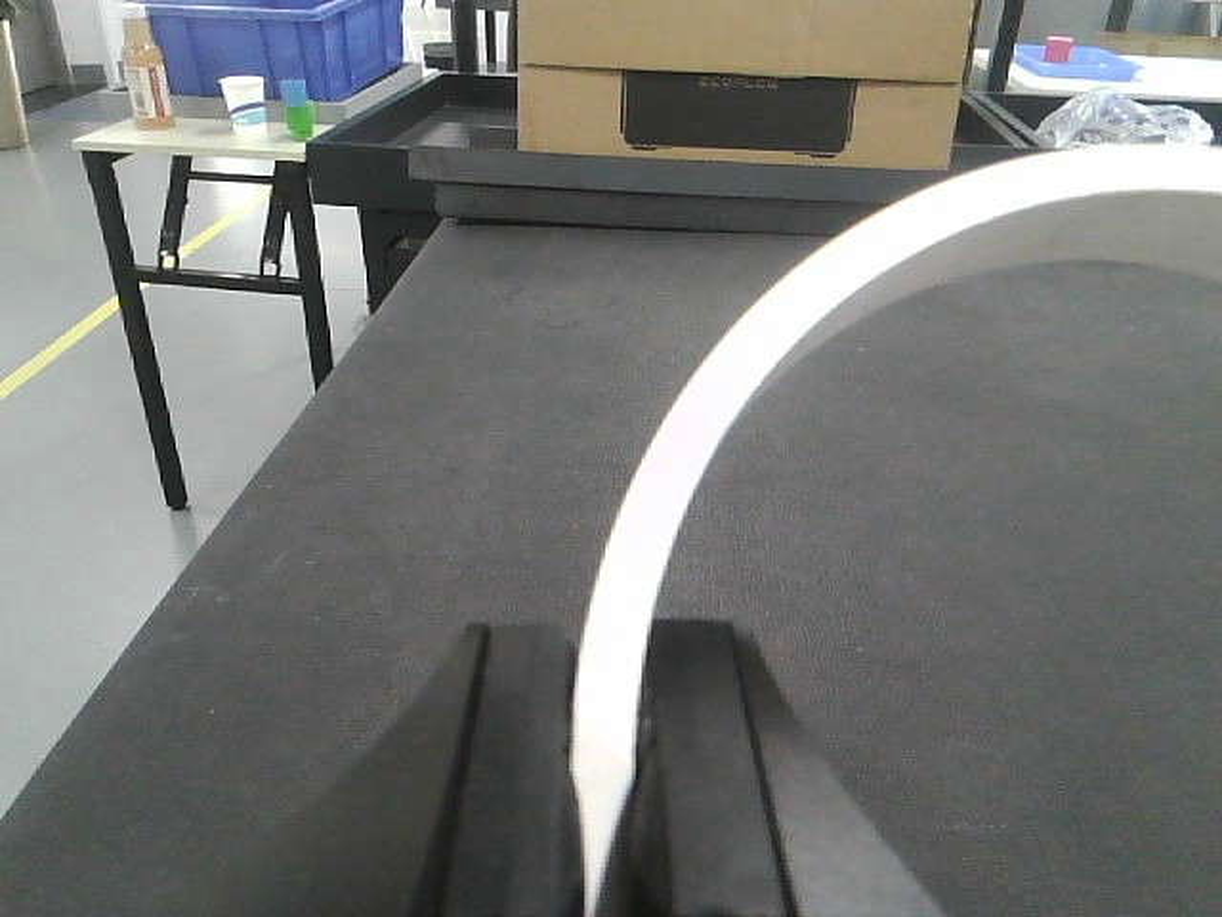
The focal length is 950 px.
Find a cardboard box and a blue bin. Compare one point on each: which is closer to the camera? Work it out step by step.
Cardboard box: at (892, 125), depth ≈ 99.8 cm
Blue bin: at (337, 46), depth ≈ 162.3 cm
Compare the depths: 99.8 < 162.3
Closer to the camera: cardboard box
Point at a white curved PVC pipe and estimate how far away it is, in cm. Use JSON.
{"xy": [1135, 205], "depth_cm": 11.3}
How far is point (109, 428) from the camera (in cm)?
231.5
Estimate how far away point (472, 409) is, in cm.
69.5
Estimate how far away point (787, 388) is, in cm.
69.4
